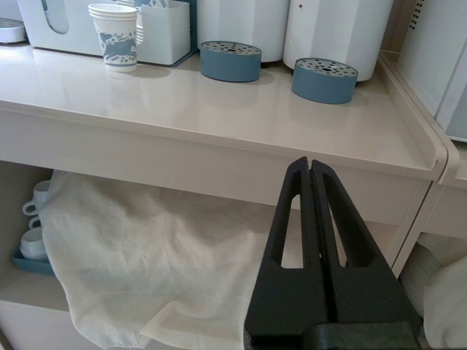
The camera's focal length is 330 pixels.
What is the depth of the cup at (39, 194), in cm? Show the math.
Physical size ≈ 10.3 cm
Opposite edges: (27, 215), (48, 180)
Apparent size = √((48 − 27)² + (215 − 180)²) = 41 px
Depth = focal length × physical size ÷ apparent size = 330 × 10.3 ÷ 41 = 82.9 cm
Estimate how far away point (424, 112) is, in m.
0.520
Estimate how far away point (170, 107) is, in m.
0.482
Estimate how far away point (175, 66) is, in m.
0.648
